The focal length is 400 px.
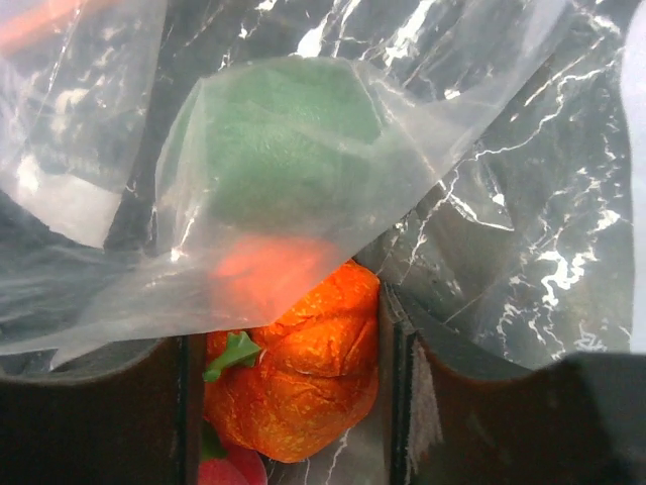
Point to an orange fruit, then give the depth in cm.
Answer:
(293,384), 11.7 cm

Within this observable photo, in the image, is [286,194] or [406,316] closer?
[406,316]

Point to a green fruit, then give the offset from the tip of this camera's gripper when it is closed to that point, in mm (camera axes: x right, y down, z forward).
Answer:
[283,141], offset (-9, -60, 15)

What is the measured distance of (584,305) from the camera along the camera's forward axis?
139mm

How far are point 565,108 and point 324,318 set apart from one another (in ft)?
0.402

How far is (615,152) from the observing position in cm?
14.2

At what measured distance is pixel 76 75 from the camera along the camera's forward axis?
0.273m

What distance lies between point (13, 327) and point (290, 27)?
0.183 m

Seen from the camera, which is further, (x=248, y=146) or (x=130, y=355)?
(x=248, y=146)

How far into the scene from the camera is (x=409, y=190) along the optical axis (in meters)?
0.169

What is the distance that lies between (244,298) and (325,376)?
0.121 feet

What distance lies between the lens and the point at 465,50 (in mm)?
169

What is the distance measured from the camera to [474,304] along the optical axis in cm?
15.3

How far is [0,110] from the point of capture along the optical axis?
11.32 inches

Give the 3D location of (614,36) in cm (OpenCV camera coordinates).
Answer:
(10.9, -7.9, 14.8)

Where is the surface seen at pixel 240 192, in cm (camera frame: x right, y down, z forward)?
(-3.4, -2.2, 16.3)

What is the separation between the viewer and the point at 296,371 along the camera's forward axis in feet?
0.385

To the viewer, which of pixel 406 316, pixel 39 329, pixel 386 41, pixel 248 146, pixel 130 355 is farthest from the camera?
pixel 386 41

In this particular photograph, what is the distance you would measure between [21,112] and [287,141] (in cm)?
24.3
